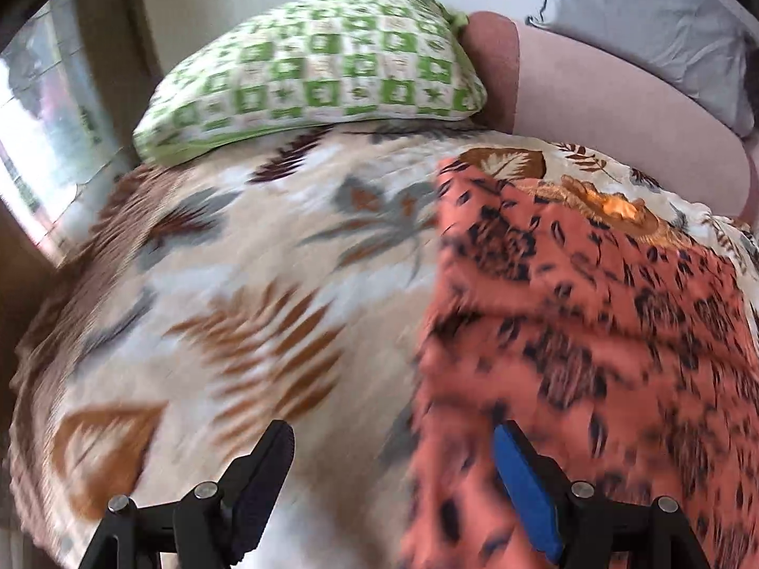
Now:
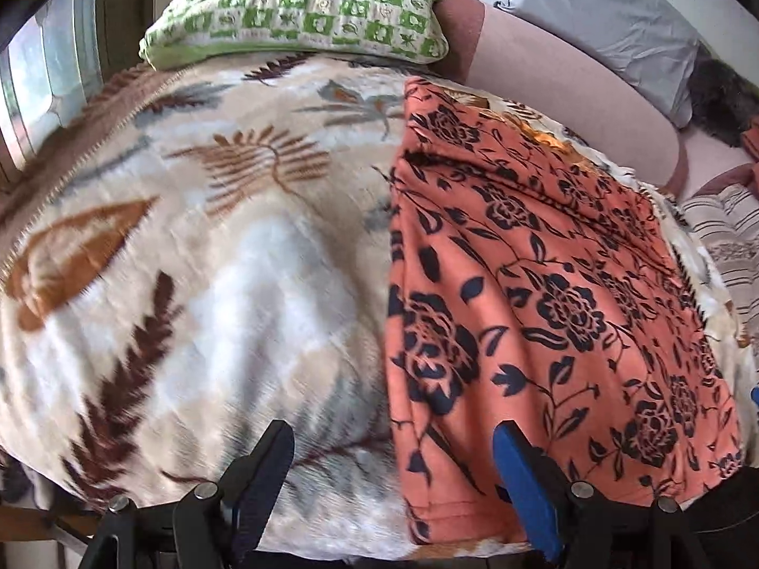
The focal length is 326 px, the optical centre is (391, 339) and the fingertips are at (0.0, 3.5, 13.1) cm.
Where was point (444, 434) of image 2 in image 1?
out of view
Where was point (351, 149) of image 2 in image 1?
[369, 312]
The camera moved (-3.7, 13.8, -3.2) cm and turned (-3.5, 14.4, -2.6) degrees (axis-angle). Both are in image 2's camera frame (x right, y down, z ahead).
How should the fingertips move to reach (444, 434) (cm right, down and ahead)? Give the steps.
Match in image 1: out of view, so can't triangulate
Depth by eye ~ 15.2 cm
Right of the camera ~ 2.6 cm
Down from the camera ~ 4.6 cm
Offset = (right, down, depth) - fingertips = (2.6, 4.6, 15.2) - (0.0, 3.5, 13.1) = (2.6, 1.1, 2.1) cm
Between the fingers? no
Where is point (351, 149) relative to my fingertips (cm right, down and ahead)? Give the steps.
Match in image 1: (369, 312)
Lens distortion: too large to triangulate
Depth by eye ~ 26.3 cm
Right of the camera ~ -3.7 cm
Down from the camera ~ -17.6 cm
Offset = (right, down, depth) - fingertips = (-3.7, -17.6, 26.3) - (0.0, 3.5, 13.1) = (-3.7, -21.1, 13.2) cm
Between the fingers? no
